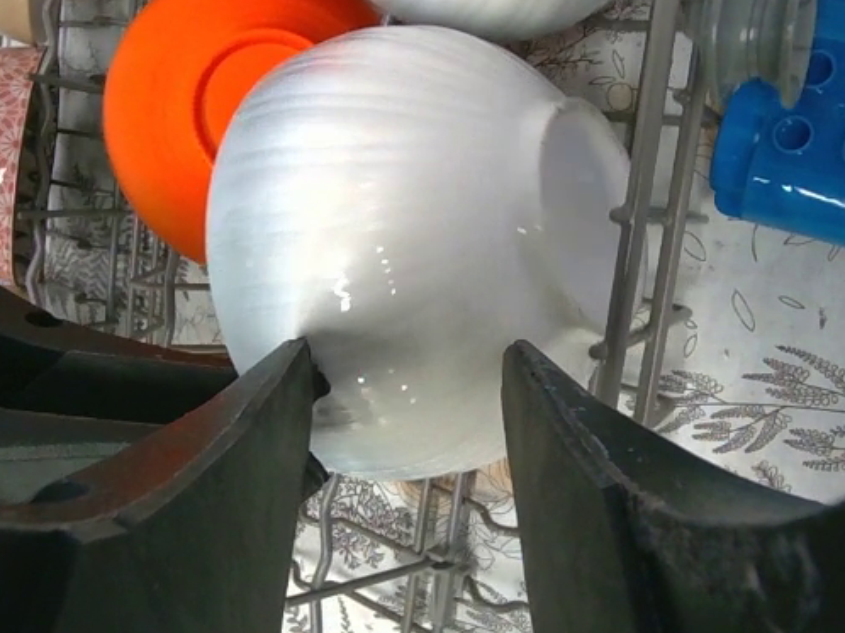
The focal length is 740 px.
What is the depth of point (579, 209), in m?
0.17
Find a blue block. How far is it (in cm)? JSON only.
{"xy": [839, 168], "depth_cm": 17.6}
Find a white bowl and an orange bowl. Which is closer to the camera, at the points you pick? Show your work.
White bowl: pixel (419, 180), depth ≈ 14.8 cm
Orange bowl: pixel (255, 11), depth ≈ 22.4 cm
Depths: 14.8 < 22.4
Answer: white bowl
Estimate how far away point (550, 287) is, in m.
0.16
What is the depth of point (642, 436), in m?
0.09
